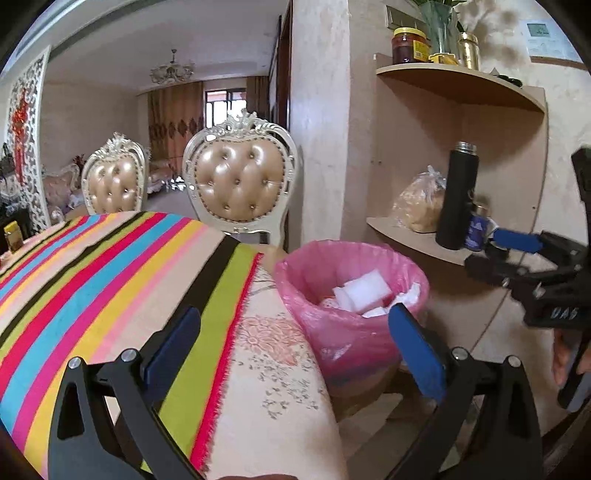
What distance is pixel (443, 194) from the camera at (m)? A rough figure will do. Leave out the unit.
0.42
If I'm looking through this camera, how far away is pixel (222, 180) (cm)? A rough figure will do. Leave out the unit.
95
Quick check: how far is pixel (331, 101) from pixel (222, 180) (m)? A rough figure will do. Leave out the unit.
0.60
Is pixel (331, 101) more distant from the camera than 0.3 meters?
Yep.
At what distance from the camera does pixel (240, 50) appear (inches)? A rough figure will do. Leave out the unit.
107
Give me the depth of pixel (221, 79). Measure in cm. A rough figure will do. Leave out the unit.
409
